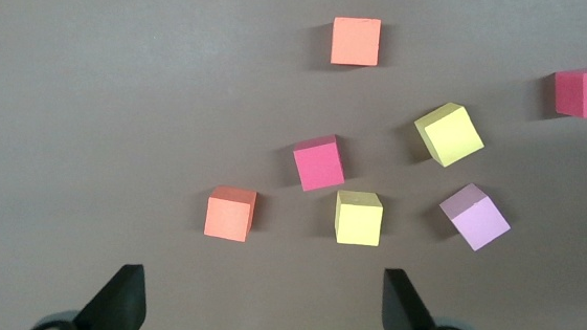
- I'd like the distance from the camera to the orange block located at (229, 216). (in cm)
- 59.1 cm from the camera.
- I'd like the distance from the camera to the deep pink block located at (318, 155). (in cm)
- 56.3 cm from the camera.
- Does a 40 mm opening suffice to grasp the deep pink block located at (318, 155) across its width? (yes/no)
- no
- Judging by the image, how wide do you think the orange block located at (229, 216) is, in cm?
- Probably around 6.6 cm.
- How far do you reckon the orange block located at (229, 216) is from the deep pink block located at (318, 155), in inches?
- Close to 6.2 in.
